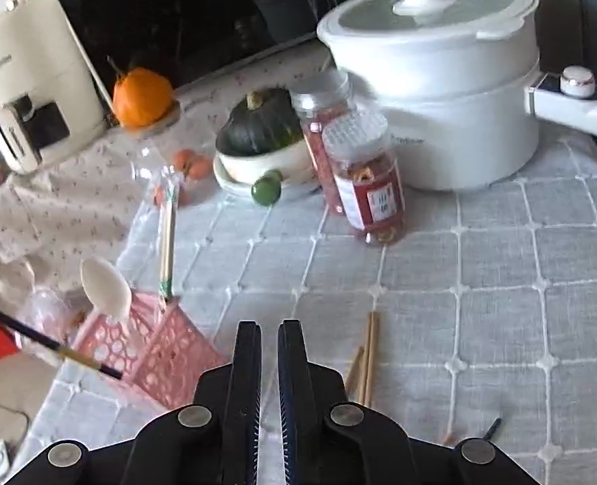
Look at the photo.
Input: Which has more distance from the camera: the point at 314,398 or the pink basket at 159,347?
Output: The pink basket at 159,347
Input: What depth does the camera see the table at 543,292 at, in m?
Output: Roughly 0.301 meters
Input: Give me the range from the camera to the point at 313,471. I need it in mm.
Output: Roughly 68 millimeters
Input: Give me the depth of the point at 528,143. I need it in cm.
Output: Roughly 38.0 centimeters
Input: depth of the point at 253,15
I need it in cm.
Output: Roughly 54.8 centimeters
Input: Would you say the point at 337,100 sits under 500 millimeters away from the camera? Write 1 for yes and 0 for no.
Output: 1
